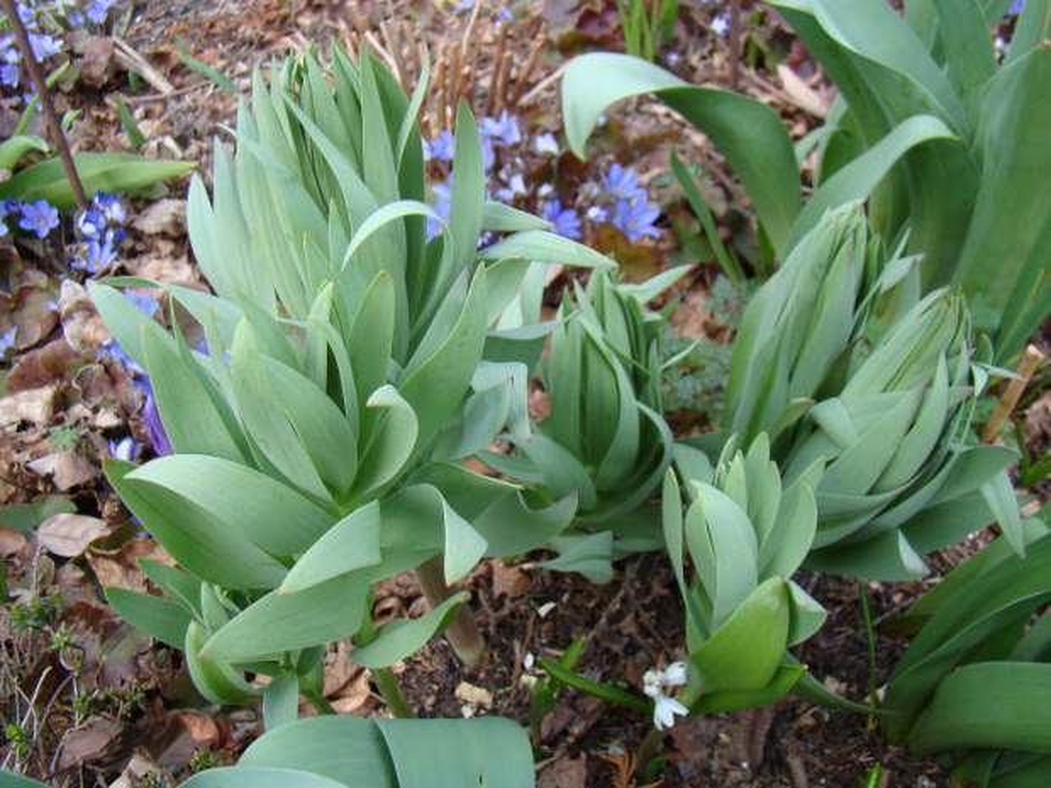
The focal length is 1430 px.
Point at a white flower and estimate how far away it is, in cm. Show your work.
Position in the image: (661, 699)
Edge pixels: (663, 729), (672, 663)
Apparent size = √((672 − 663)² + (729 − 663)²) = 67 px
Physical size ≈ 3.0 cm
Distance from the camera = focal length × physical size ÷ apparent size = 1430 × 3.0 ÷ 67 = 64.0 cm
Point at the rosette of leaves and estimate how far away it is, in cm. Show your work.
Position in the image: (331, 382)
Edge pixels: (290, 671), (377, 66)
Apparent size = √((377 − 290)² + (671 − 66)²) = 611 px
Physical size ≈ 23.9 cm
Distance from the camera = focal length × physical size ÷ apparent size = 1430 × 23.9 ÷ 611 = 55.9 cm
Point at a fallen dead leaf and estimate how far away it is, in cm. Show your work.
Position in the image: (126, 563)
Edge pixels: (94, 570), (166, 554)
Apparent size = √((166 − 94)² + (570 − 554)²) = 74 px
Physical size ≈ 3.9 cm
Distance from the camera = focal length × physical size ÷ apparent size = 1430 × 3.9 ÷ 74 = 75.4 cm
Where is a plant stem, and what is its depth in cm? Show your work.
Position in the image: (870, 653)
Edge pixels: (863, 580), (873, 726)
Apparent size = √((873 − 863)² + (726 − 580)²) = 146 px
Physical size ≈ 7.2 cm
Distance from the camera = focal length × physical size ÷ apparent size = 1430 × 7.2 ÷ 146 = 70.5 cm
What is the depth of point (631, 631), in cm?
76.3
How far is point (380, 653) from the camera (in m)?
0.596
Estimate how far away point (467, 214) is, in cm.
60.1
